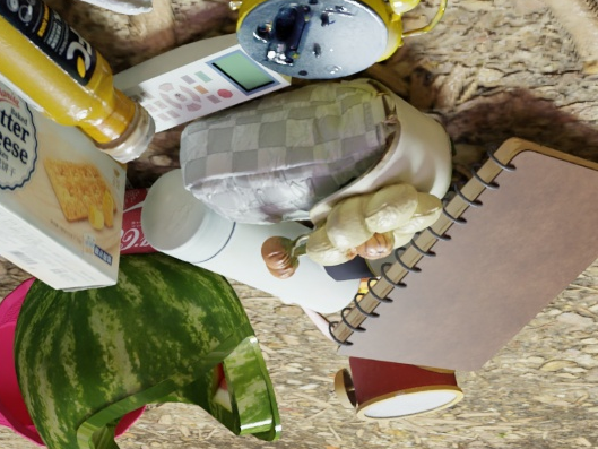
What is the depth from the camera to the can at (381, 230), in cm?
83.3
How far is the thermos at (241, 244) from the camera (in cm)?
85.2
